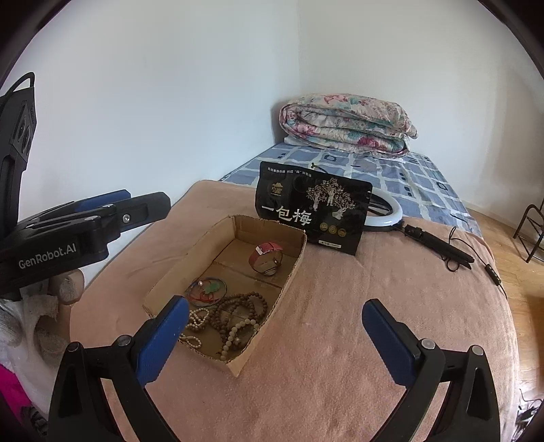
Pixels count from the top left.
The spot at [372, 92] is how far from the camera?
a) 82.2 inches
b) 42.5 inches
b
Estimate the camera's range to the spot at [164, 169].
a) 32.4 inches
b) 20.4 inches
b
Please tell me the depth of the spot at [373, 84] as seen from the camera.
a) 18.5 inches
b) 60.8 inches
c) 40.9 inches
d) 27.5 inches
c
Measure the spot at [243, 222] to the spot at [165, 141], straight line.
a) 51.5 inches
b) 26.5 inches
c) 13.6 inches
c
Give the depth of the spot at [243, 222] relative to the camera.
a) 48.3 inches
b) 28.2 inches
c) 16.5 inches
c
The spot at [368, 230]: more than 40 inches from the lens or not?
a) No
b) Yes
a
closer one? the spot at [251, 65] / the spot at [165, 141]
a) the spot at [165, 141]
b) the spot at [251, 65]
a
